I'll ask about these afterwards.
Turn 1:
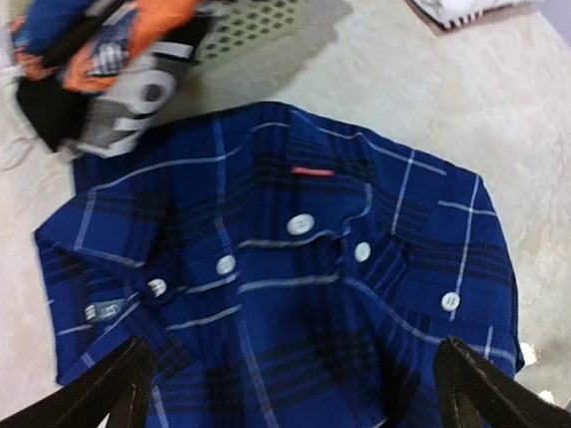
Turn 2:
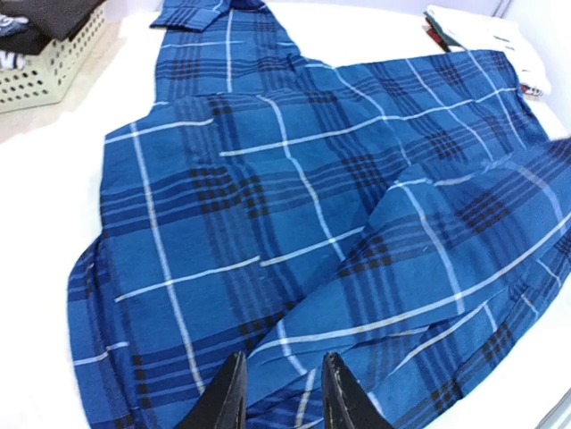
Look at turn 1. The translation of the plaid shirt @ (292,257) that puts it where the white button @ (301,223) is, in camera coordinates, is 0.5 centimetres to the right, 1.8 centimetres up and 0.3 centimetres forward.
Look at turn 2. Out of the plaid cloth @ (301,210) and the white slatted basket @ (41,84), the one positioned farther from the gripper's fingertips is the white slatted basket.
